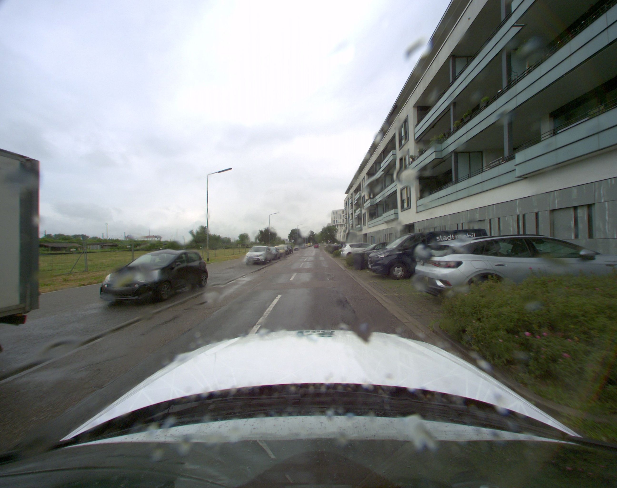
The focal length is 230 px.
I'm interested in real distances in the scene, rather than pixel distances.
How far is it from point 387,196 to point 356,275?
23970mm

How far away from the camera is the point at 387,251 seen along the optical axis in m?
9.82

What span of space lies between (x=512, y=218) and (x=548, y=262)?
349 inches

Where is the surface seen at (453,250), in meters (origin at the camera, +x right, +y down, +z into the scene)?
(3.02, 0.17, 4.94)

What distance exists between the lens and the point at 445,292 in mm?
3994

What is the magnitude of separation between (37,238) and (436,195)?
71.0 feet

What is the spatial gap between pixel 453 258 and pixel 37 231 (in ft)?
23.9

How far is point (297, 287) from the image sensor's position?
858 centimetres

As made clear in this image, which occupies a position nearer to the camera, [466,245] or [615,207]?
[466,245]

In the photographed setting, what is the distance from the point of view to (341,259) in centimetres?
2361

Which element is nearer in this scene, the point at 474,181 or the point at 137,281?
the point at 137,281

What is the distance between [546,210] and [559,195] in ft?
2.69

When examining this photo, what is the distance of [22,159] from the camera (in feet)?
11.0

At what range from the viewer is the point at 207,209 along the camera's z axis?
21954 millimetres

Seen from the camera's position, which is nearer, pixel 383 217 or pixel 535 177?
pixel 535 177

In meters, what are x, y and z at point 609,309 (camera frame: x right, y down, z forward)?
(3.12, 0.69, 2.43)

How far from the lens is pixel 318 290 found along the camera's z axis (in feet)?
25.4

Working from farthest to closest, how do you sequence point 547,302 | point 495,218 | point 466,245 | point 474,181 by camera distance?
point 474,181, point 495,218, point 466,245, point 547,302

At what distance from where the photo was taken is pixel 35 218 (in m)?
3.45

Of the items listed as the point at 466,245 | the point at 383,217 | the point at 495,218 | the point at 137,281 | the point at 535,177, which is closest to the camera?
the point at 466,245

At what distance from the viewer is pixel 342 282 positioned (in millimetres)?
9396

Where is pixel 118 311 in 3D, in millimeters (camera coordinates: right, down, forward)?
(-5197, 1804, 6168)

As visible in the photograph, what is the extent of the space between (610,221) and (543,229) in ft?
7.60
